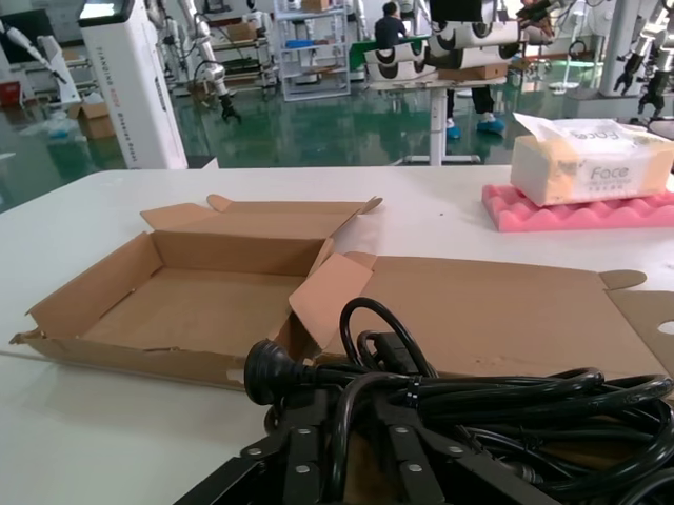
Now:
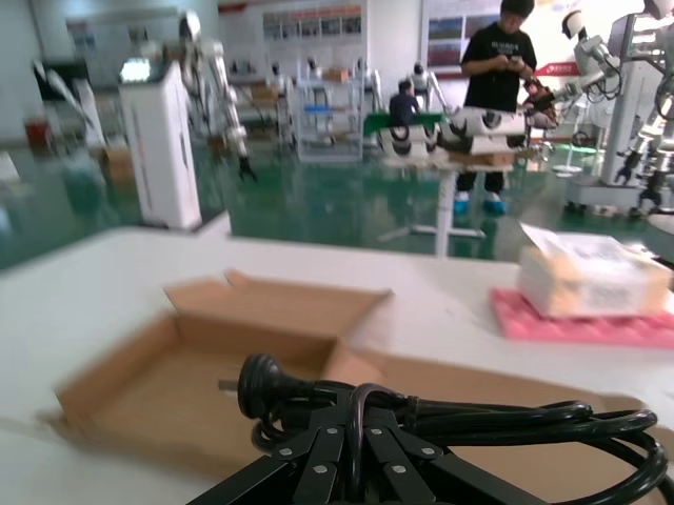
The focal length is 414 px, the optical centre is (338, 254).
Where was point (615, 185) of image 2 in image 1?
[614, 95]
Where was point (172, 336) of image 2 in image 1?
[153, 256]
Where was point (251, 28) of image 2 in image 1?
out of view
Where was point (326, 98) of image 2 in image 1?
[308, 30]
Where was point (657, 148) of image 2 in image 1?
[660, 46]
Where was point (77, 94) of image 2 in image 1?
[43, 50]
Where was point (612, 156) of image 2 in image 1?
[612, 62]
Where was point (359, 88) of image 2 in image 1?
[342, 17]
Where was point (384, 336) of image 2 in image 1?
[375, 240]
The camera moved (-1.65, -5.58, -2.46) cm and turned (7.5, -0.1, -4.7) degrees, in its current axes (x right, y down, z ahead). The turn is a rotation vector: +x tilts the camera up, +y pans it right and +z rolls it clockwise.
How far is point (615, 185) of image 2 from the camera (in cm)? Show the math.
Match in image 1: (614, 95)
Lens distortion: small
With the camera's turn undone = (614, 95) rotated by (-7.5, 0.1, 4.7) degrees = (614, 176)
Disparity in y = 176 - 185 = -9 px, too small to triangulate
Depth ~ 286.3 cm
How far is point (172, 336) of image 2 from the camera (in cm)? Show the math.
Match in image 1: (153, 256)
Lens distortion: small
With the camera's turn undone = (153, 256) rotated by (-7.5, 0.1, 4.7) degrees = (151, 295)
Disparity in y = 295 - 336 = -41 px
Pixels from centre = 295 - 254 = 41 px
Depth = (focal length * move down - pixels from centre * move ahead) / disparity = (414 * (-5.58) - 41 * (-2.46)) / (-41) = (-2310.12 - (-100.86)) / (-41) = -2209.26 / (-41) = 53.9 cm
